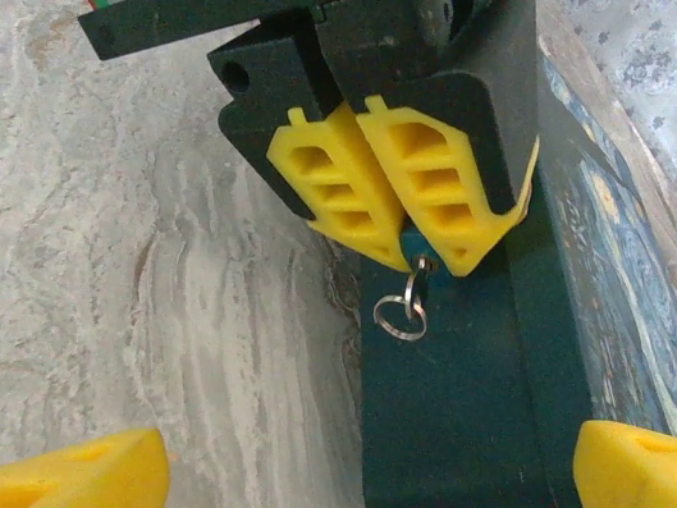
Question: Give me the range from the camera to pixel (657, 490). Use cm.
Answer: 6.6

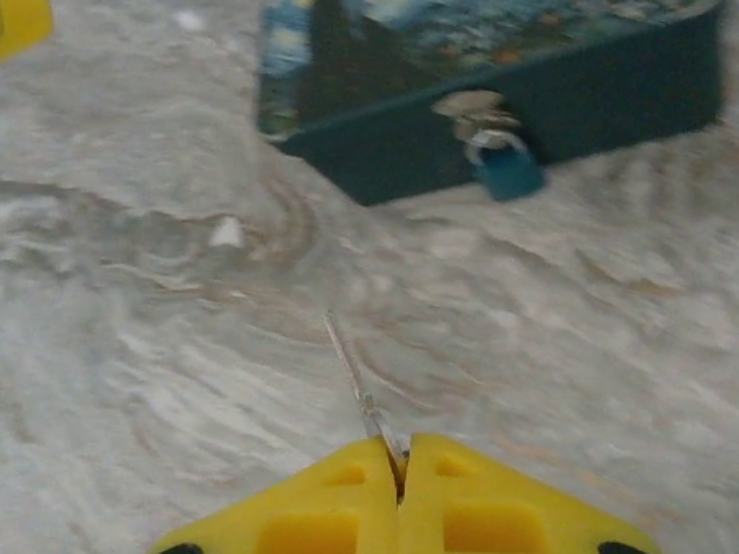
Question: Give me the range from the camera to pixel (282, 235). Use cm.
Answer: 33.0

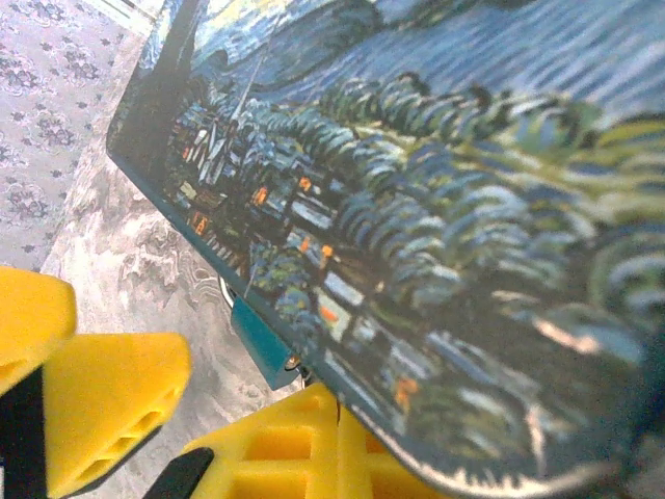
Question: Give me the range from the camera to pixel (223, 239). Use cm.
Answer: 7.1

